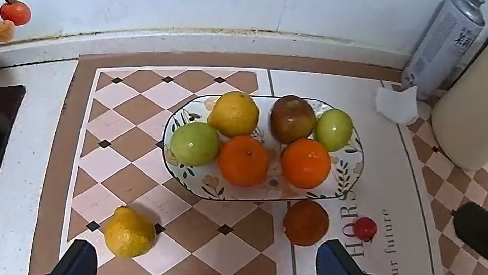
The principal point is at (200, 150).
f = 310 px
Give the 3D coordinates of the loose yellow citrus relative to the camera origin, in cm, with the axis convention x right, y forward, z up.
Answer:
(-8.1, 31.9, -8.2)
